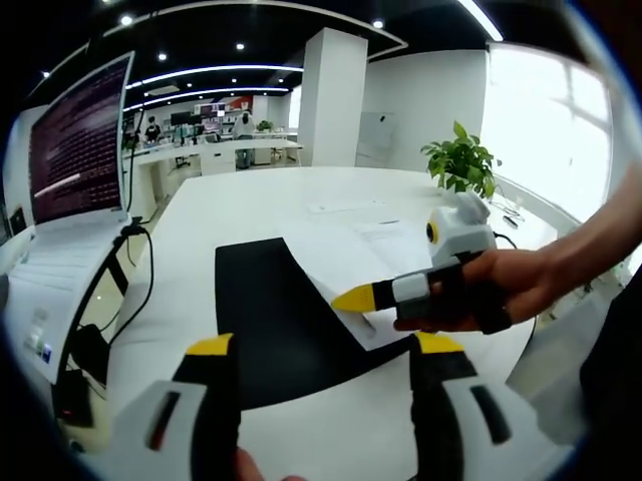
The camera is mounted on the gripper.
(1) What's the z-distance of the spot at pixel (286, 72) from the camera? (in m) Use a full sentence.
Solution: The spot at pixel (286, 72) appears at a camera distance of 4.904 m.
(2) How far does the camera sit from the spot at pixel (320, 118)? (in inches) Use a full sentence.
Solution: Measured from the camera, the spot at pixel (320, 118) is 99.4 in away.
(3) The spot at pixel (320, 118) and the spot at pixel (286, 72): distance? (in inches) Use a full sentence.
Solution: The segment joining the spot at pixel (320, 118) and the spot at pixel (286, 72) has a length of 172.4 in.
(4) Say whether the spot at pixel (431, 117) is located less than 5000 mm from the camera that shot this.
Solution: yes
